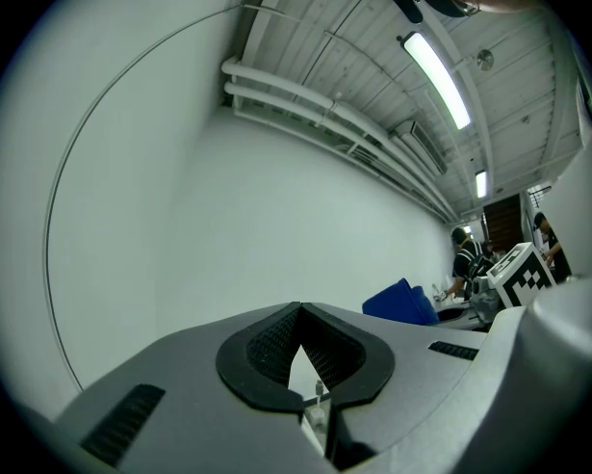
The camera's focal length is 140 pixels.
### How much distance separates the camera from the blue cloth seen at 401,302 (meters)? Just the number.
0.2

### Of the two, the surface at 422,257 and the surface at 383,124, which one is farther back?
surface at 422,257

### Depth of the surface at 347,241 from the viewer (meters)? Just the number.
1.3

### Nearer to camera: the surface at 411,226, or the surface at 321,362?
surface at 321,362

